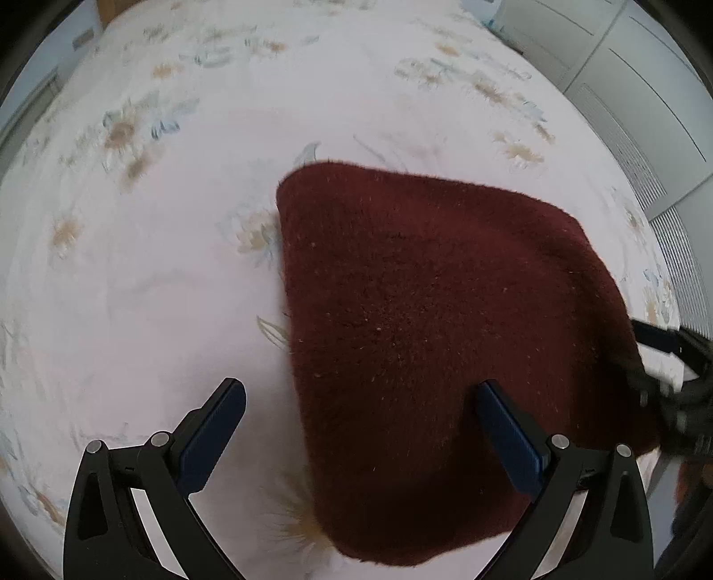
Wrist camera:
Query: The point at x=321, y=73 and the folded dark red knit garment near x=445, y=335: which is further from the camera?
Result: point at x=321, y=73
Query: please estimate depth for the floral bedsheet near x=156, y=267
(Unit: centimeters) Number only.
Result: 17.4
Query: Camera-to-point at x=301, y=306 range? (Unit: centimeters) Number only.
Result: 13.0
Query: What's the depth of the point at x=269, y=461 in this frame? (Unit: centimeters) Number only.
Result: 15.2
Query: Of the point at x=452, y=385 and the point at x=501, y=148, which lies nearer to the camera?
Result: point at x=452, y=385
